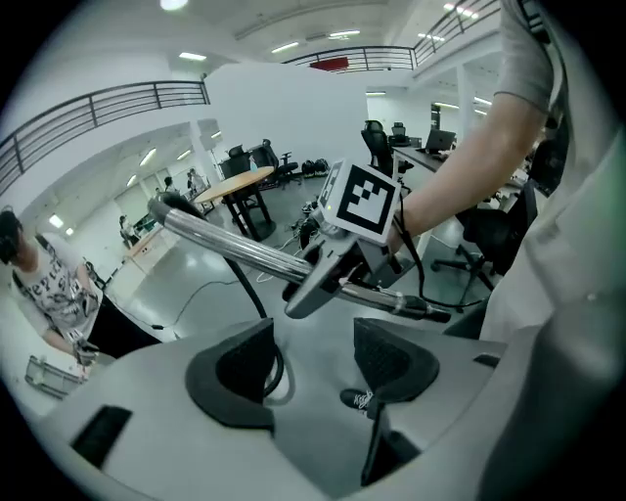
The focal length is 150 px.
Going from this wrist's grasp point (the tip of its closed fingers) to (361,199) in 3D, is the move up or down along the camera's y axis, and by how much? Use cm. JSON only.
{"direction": "up", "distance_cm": 9.7}

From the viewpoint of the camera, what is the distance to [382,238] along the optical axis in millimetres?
135

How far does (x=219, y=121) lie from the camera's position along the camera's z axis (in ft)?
9.51

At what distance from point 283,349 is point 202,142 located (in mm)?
4202

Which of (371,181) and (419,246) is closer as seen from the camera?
(371,181)

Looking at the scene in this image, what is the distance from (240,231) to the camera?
2.19 meters

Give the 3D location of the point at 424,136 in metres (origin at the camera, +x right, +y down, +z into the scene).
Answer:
(4.277, -4.217, 4.033)

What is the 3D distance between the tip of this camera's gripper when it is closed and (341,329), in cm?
93.6

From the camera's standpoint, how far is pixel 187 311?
1208mm

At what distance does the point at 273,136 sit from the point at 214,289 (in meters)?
3.62

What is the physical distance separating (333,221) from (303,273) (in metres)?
0.09

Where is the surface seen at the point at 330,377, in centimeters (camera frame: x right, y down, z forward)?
(10.0, 74.5, 68.3)

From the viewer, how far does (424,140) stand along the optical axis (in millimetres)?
4124

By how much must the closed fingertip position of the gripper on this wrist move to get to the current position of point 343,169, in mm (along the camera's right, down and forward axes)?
(20, -122, 12)

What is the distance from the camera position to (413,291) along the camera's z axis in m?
0.95

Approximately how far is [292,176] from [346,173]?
13.189 feet

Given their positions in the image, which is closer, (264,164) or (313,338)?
(313,338)

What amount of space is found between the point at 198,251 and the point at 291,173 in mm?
2754

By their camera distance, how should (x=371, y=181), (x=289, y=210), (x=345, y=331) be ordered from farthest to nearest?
(x=289, y=210), (x=345, y=331), (x=371, y=181)

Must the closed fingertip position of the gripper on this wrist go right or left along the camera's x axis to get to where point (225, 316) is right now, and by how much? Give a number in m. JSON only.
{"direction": "left", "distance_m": 0.767}

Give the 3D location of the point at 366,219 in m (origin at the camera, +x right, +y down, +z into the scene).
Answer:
(0.049, -0.025, 0.130)

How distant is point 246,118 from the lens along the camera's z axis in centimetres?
284.6

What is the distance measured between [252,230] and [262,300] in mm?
922

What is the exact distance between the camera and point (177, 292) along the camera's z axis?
1.46m

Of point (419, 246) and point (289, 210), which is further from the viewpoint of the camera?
point (289, 210)

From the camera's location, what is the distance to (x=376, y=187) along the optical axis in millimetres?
127

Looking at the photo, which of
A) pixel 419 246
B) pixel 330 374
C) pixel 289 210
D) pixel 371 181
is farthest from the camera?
pixel 289 210
